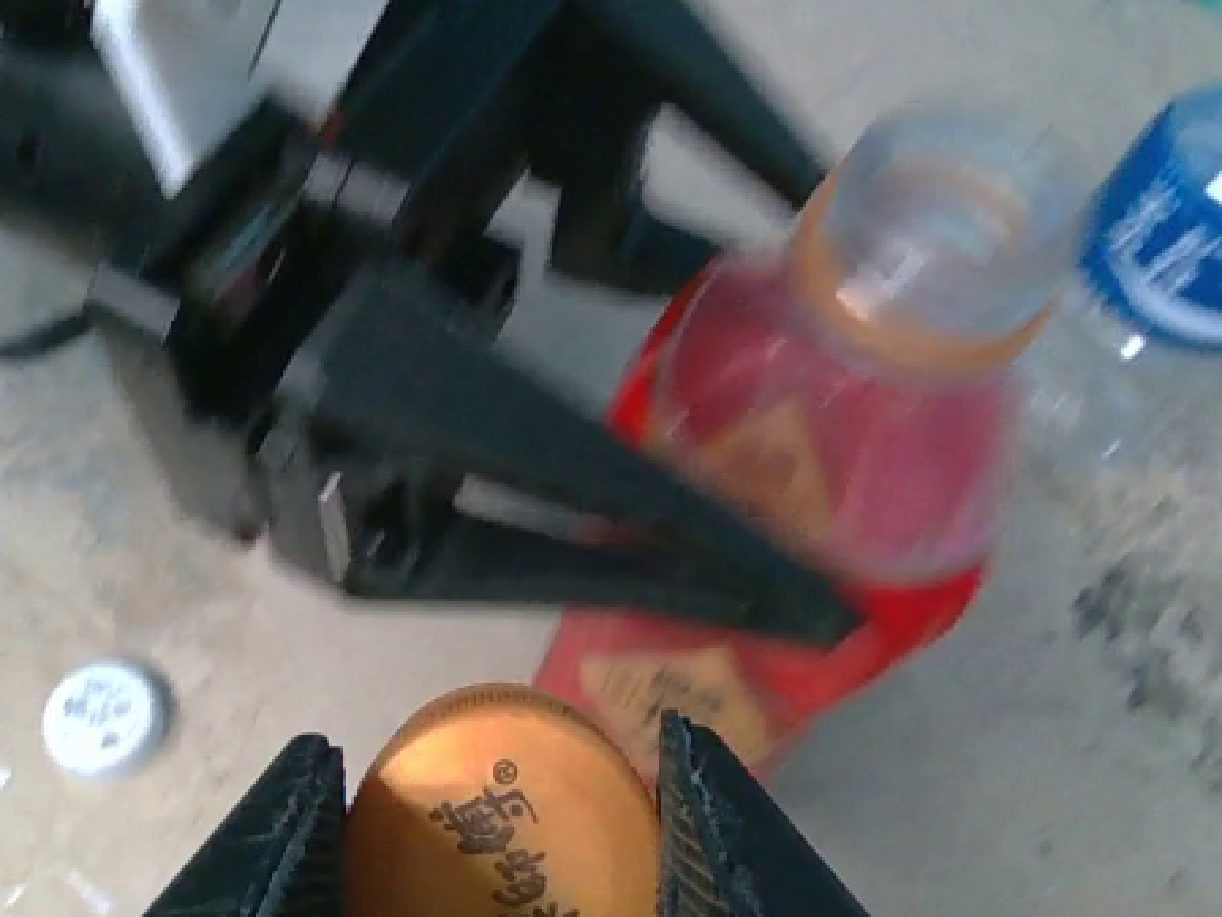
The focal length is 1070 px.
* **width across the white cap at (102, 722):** 3.2 cm
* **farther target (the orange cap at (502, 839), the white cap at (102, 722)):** The white cap
